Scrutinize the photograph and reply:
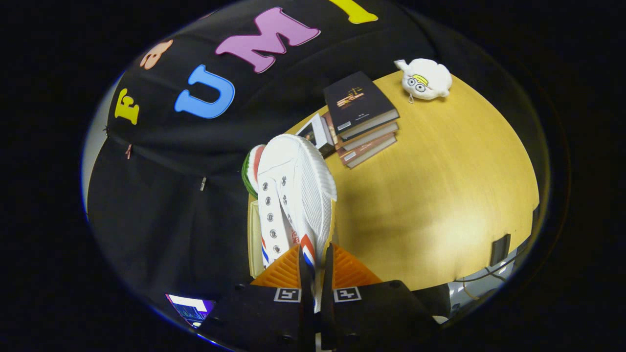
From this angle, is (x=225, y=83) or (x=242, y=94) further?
(x=242, y=94)

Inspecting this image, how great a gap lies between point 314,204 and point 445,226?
322 mm

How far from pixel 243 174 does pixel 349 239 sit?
545mm

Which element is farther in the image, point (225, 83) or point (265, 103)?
point (265, 103)

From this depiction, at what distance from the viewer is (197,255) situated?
75.3 centimetres

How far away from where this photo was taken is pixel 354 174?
18.37 inches

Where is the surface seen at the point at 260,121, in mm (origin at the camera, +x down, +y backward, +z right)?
(-391, -801, -317)

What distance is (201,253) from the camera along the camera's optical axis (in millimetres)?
781

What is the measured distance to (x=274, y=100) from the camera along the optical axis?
2.277ft

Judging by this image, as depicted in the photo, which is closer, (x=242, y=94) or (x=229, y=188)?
(x=242, y=94)

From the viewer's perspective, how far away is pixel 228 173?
1.085 metres

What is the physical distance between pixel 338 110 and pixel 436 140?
0.291m

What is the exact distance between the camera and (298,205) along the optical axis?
0.428 feet

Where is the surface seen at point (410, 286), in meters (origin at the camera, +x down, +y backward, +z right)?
(0.285, -0.253, 0.222)

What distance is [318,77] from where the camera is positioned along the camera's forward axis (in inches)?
23.57

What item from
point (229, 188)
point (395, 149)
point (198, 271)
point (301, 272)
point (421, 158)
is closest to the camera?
point (301, 272)

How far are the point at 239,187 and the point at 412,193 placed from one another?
119.3 cm

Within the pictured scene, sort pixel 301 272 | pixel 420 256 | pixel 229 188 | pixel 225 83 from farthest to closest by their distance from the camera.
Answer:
pixel 229 188
pixel 225 83
pixel 420 256
pixel 301 272

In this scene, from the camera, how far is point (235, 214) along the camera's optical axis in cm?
109.8

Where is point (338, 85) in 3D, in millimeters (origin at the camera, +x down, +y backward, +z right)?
(-393, -469, 75)

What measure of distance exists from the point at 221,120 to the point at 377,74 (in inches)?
34.68

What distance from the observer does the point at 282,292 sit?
63 millimetres

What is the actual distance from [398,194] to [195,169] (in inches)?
49.77
